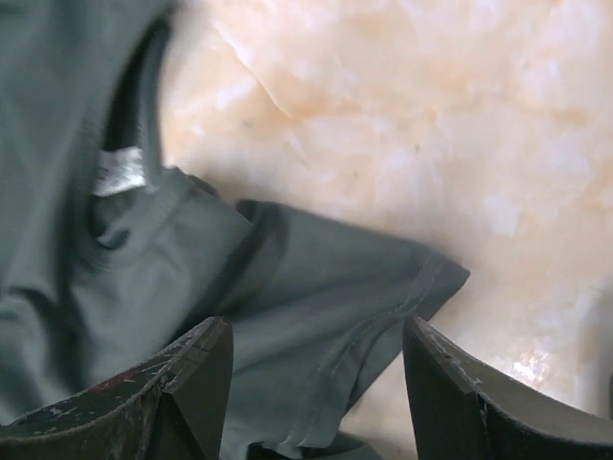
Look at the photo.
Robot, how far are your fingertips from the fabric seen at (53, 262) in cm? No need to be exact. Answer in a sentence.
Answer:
I estimate 16cm.
